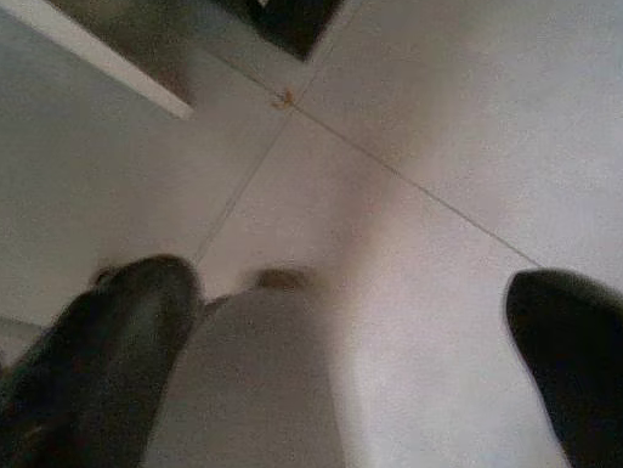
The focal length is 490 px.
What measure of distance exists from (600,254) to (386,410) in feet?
1.073

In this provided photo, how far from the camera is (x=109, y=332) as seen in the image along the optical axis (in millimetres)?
67

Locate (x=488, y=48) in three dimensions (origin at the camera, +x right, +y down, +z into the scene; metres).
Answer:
(0.212, -0.223, 0.593)

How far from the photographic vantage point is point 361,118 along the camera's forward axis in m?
0.600

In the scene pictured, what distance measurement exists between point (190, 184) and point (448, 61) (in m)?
0.349

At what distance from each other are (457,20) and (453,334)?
1.253 ft

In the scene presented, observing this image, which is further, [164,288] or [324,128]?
[324,128]

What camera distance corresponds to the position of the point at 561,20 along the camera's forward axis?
1.937 feet

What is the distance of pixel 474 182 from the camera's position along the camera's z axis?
1.974 ft

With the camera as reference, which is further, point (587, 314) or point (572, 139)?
point (572, 139)

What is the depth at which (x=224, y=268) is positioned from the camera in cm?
61.5

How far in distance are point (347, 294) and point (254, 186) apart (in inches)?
7.03

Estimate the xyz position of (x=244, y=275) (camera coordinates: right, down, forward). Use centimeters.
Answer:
(-8.5, 5.2, 61.4)

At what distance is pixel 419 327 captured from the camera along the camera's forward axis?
0.610 metres

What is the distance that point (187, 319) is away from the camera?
0.330ft

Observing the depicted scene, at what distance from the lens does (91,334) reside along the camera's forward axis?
66 mm

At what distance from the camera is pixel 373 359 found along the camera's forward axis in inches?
24.16

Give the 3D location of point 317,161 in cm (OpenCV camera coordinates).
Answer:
(0.7, -9.0, 60.4)

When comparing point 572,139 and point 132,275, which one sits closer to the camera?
point 132,275

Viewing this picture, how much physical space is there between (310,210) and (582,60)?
37.2 cm

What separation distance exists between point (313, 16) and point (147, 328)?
56.9 cm
